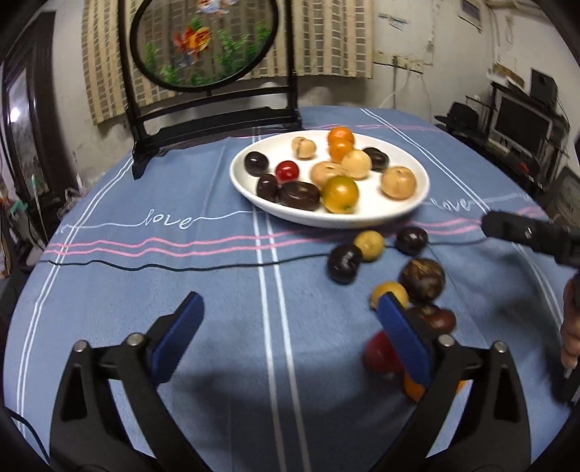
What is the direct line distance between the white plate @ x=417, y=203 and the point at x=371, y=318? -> 0.119 m.
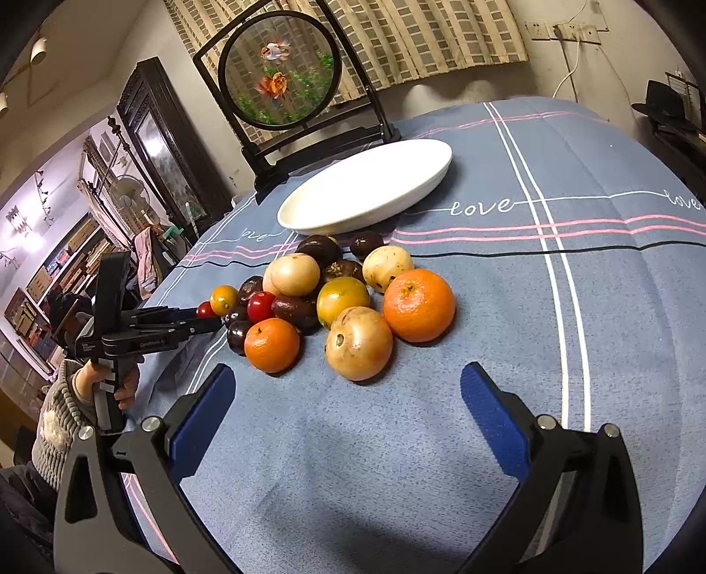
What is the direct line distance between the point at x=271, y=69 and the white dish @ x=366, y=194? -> 0.397 m.
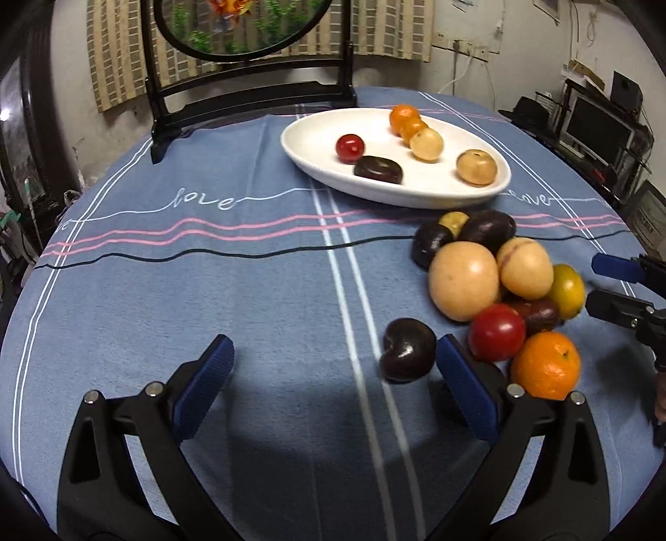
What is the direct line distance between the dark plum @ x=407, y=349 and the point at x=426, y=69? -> 1.226 m.
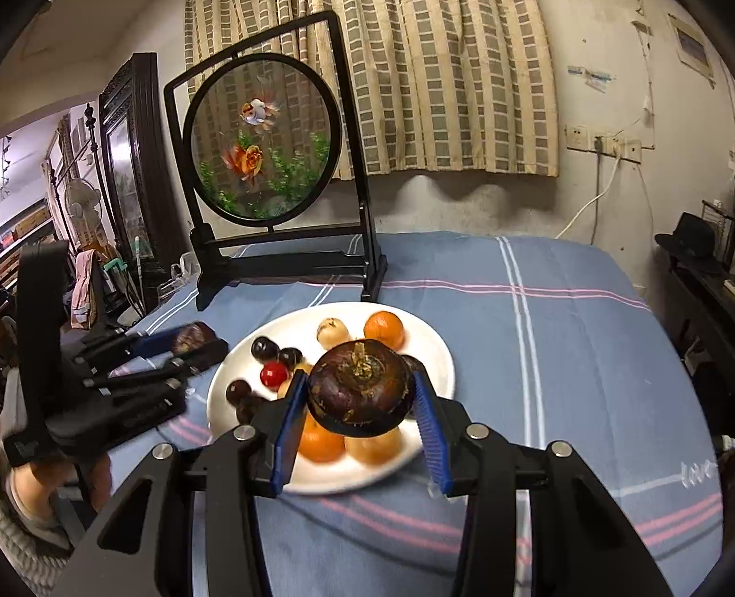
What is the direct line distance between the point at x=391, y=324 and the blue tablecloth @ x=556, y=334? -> 0.198 m.
